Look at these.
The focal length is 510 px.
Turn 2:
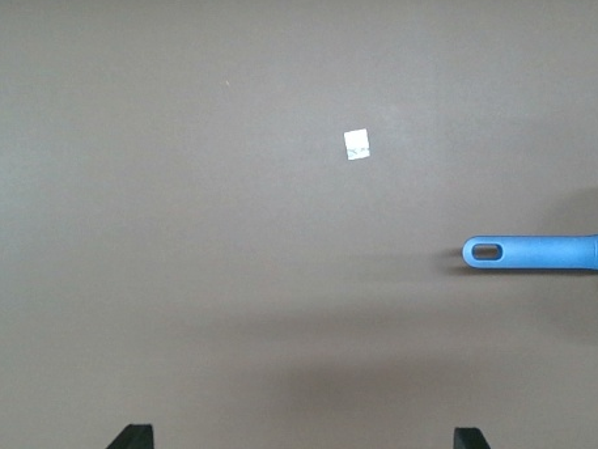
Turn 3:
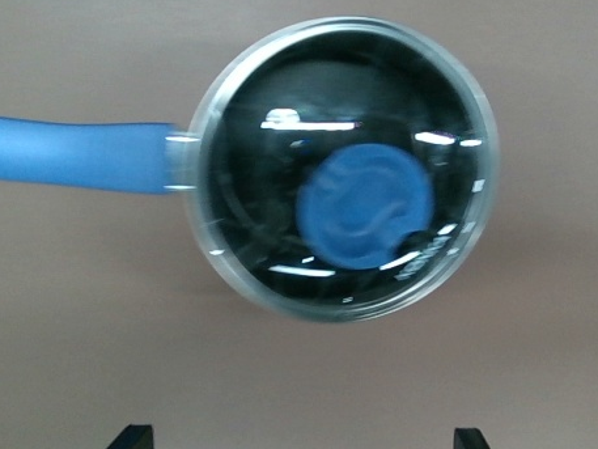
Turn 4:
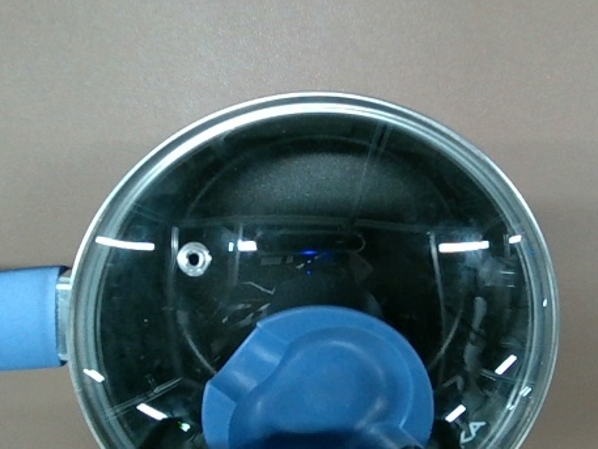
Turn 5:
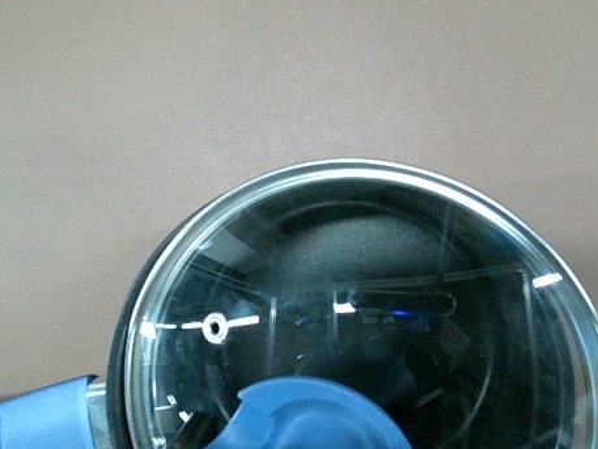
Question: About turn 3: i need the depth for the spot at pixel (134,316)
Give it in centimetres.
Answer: 38.1

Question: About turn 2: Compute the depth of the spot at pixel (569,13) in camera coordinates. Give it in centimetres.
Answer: 52.8

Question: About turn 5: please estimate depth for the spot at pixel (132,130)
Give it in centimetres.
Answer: 27.6

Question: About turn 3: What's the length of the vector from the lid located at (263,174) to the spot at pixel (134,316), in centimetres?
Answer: 17.2

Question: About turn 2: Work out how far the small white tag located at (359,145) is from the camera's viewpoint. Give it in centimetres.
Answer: 56.2

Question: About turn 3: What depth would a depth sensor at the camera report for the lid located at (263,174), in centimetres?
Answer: 28.0

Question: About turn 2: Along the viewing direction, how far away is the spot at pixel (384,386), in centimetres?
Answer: 56.4

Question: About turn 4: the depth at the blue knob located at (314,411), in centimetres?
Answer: 13.4

